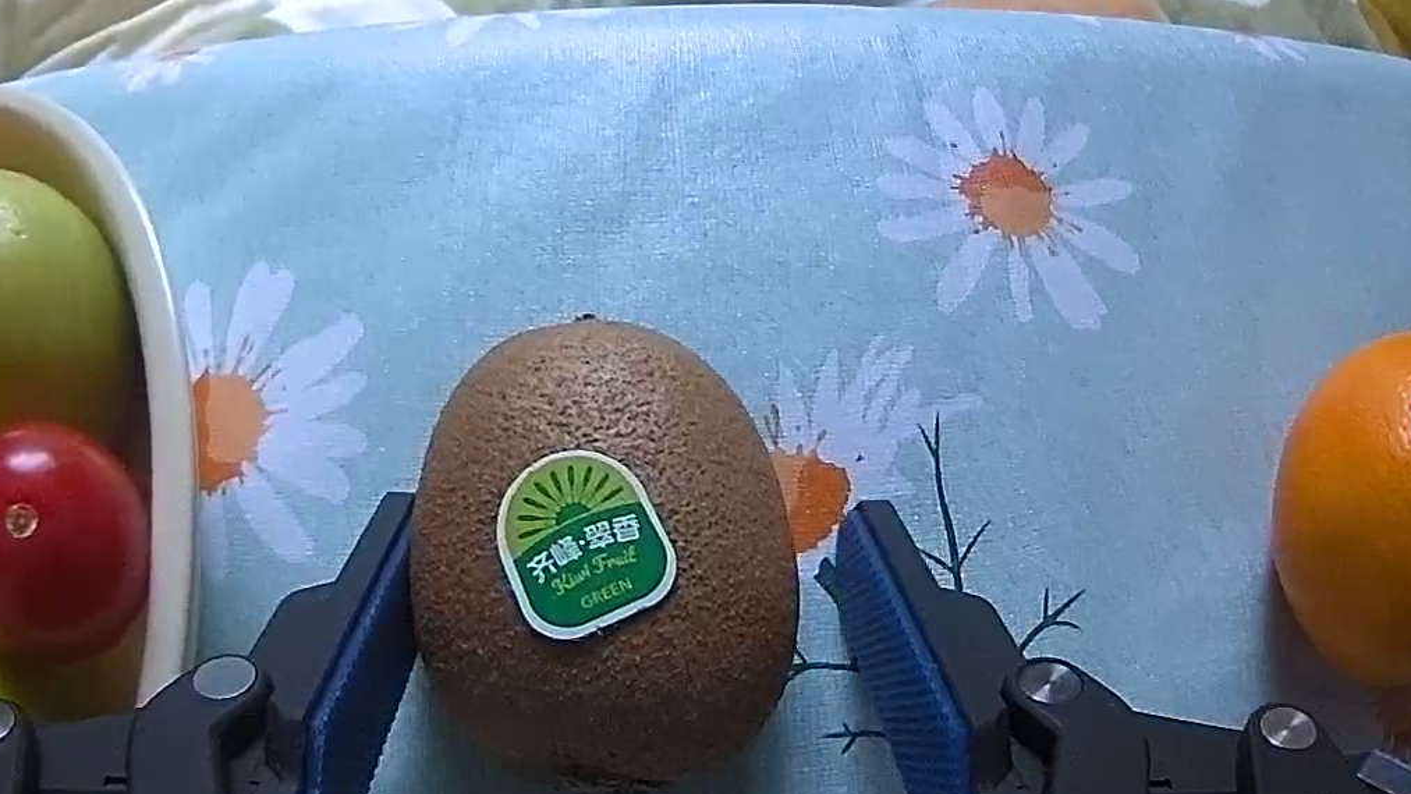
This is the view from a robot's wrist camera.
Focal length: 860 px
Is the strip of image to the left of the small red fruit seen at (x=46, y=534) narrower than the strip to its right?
yes
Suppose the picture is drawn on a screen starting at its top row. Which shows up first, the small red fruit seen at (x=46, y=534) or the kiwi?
the small red fruit
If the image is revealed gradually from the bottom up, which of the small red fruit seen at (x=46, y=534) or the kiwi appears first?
the kiwi
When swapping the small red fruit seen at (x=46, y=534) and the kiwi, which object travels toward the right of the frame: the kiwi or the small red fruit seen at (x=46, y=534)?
the small red fruit
